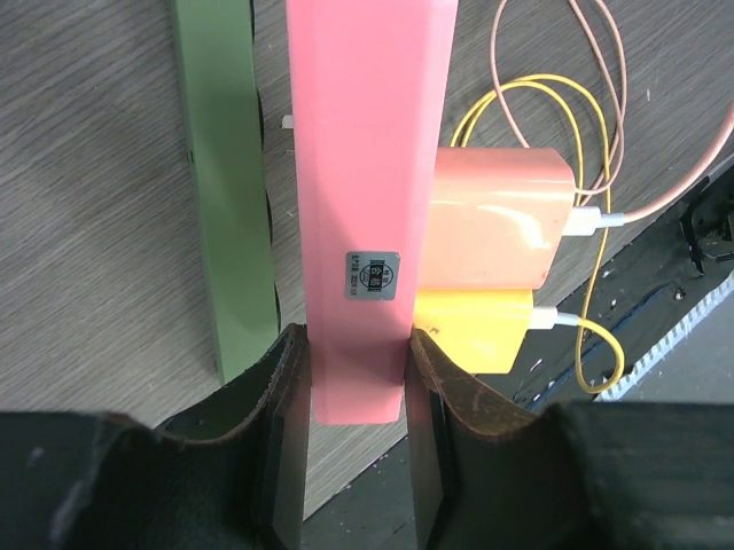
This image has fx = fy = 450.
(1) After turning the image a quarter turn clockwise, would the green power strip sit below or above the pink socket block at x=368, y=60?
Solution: above
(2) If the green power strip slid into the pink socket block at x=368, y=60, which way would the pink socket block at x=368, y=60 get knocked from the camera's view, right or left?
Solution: right
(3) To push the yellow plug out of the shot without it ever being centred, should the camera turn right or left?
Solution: left
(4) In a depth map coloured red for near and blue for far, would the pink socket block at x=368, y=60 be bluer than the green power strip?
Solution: no
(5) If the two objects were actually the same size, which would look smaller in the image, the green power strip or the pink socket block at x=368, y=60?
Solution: the green power strip
